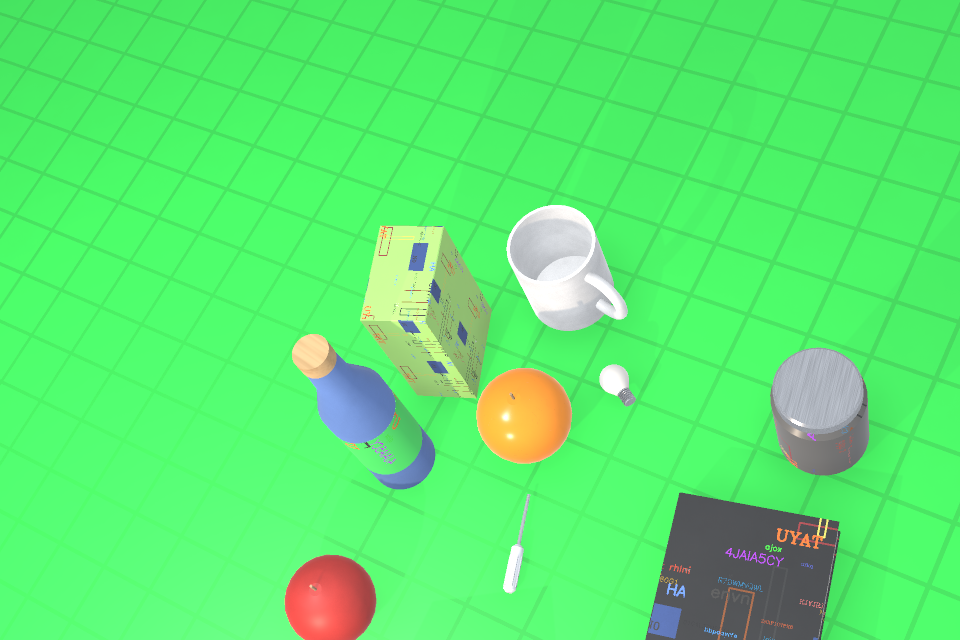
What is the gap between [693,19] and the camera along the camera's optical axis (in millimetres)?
1378

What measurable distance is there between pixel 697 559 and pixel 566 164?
425 mm

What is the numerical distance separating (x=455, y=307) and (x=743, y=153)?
0.32 m

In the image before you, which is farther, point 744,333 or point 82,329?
point 82,329

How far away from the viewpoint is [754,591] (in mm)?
1085

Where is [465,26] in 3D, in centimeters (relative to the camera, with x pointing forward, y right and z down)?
(145.1, -1.5, -30.9)

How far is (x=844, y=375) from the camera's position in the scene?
1062mm

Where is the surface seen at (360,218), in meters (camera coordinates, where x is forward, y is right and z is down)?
(1.377, -0.119, -0.101)

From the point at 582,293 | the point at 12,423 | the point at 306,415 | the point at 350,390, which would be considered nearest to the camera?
the point at 350,390

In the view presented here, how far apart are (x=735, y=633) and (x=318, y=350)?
392mm

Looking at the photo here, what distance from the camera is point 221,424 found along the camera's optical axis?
131.4 cm

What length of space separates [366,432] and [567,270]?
276 mm

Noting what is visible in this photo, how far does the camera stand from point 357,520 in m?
1.23

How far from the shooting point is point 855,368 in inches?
41.84

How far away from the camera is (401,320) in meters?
1.12

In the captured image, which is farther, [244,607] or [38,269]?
[38,269]

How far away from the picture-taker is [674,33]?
1.38 m
